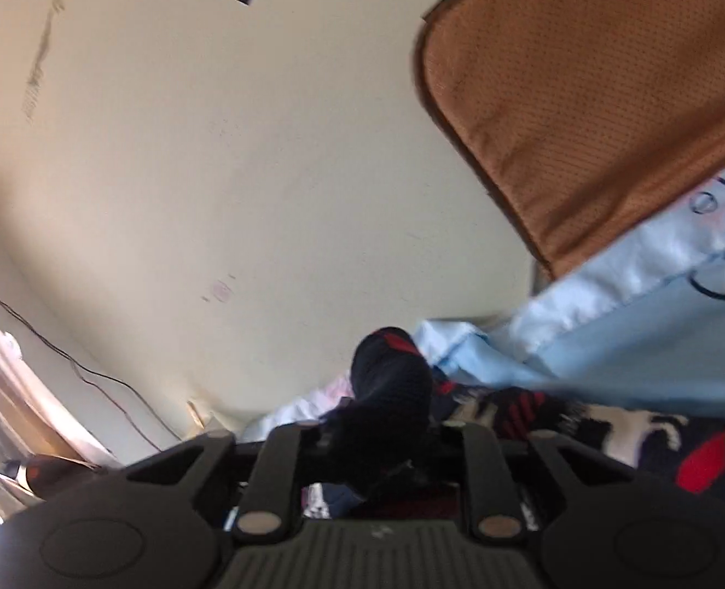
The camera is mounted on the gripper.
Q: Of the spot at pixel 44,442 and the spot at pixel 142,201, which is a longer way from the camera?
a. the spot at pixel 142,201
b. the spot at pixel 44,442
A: b.
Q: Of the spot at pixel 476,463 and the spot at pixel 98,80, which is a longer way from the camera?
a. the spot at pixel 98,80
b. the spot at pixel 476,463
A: a.
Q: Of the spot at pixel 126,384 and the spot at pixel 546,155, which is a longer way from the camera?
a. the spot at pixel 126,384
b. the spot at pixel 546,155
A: a.
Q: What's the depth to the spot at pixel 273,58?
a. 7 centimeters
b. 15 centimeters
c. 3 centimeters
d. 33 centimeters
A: d.
